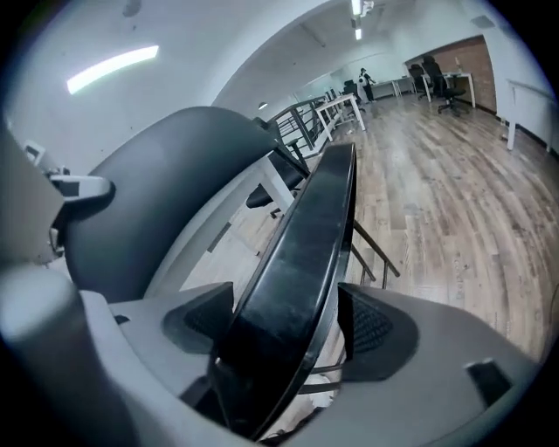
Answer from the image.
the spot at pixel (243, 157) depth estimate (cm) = 27.9
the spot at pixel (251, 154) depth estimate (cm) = 29.2
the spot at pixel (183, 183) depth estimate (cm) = 20.0
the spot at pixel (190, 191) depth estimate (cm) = 21.0
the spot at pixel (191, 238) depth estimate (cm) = 21.9
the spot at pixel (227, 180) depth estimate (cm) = 26.5
